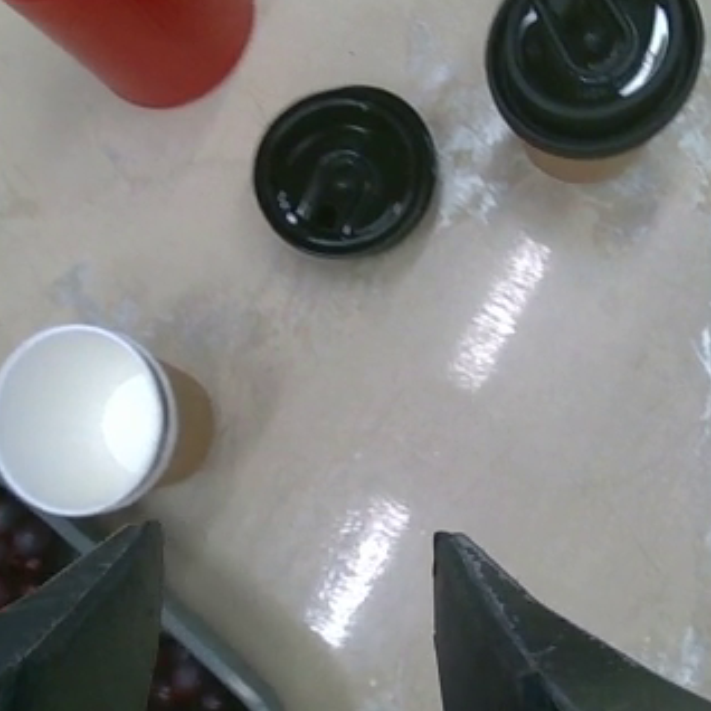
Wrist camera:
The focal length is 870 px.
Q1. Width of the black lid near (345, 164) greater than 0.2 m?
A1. No.

